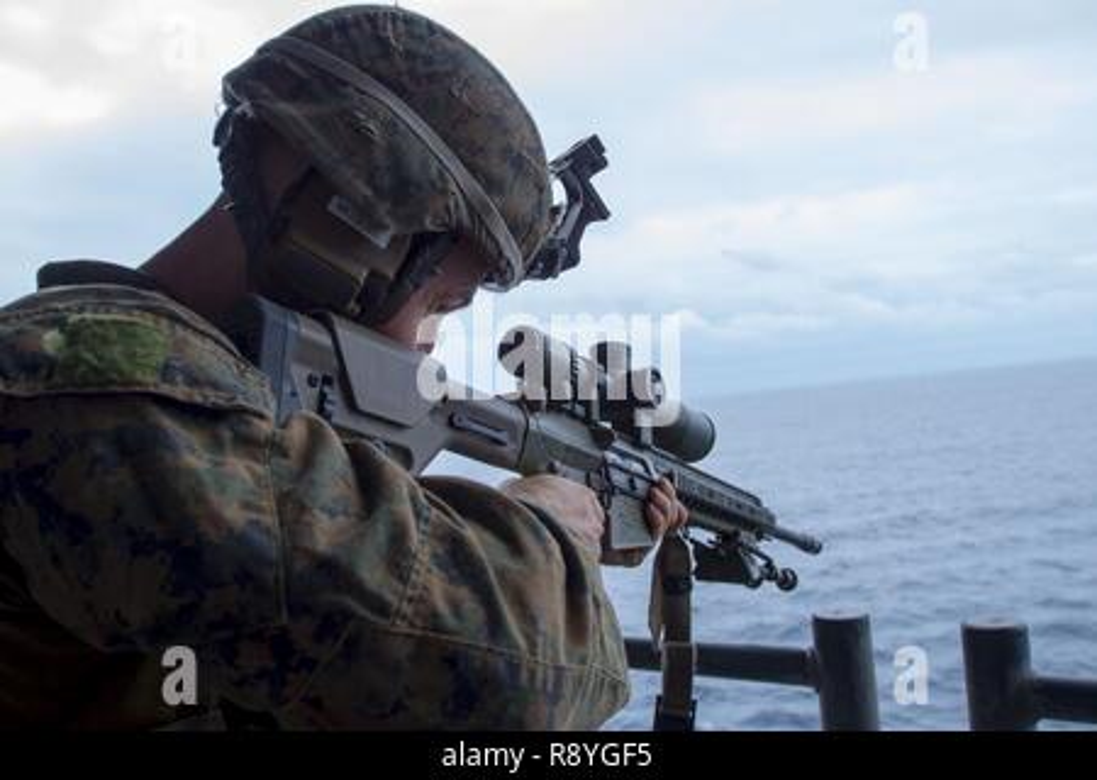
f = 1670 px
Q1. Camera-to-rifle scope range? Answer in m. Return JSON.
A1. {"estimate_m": 1.54}

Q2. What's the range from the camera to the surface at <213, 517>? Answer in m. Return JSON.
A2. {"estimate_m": 0.80}

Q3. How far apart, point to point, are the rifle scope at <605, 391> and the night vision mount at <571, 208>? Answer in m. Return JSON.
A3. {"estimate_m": 0.25}

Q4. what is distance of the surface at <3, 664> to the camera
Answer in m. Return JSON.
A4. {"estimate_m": 0.85}

